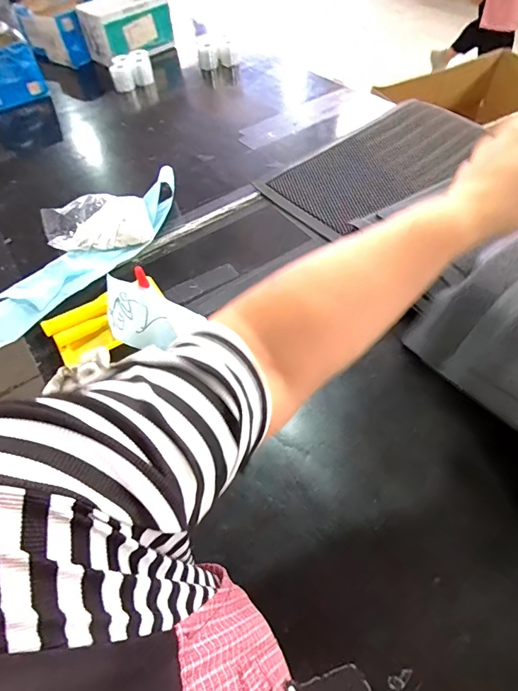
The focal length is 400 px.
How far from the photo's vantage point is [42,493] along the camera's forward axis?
165mm

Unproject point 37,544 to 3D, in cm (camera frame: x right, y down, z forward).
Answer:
(-8.7, 7.7, 15.6)

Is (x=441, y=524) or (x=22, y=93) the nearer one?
(x=441, y=524)

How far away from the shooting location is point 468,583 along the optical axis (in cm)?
48.0

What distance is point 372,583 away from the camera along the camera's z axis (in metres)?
0.50

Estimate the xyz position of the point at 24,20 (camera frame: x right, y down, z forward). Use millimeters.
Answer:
(-768, -1065, 1313)

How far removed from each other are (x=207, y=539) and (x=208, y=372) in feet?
1.16

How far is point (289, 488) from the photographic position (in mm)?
561

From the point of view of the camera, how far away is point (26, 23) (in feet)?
4.33

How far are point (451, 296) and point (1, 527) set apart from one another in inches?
26.19

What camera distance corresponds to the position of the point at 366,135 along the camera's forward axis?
1050 millimetres

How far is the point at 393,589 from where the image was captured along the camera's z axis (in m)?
0.49

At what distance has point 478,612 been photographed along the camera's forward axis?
0.46 m

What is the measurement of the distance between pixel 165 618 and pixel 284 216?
850 mm

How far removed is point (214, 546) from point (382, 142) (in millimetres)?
1022

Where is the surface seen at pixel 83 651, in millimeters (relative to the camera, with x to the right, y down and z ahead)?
(-68, 119, 156)

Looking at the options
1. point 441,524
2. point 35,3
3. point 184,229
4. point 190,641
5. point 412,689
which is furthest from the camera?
point 35,3

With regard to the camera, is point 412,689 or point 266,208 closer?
point 412,689

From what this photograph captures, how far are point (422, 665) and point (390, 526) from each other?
0.473 feet

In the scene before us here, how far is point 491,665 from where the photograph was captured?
439 millimetres

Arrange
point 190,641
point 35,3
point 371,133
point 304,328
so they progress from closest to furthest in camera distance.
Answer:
1. point 190,641
2. point 304,328
3. point 371,133
4. point 35,3

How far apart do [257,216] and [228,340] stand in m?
0.65

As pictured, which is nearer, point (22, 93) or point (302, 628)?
point (302, 628)
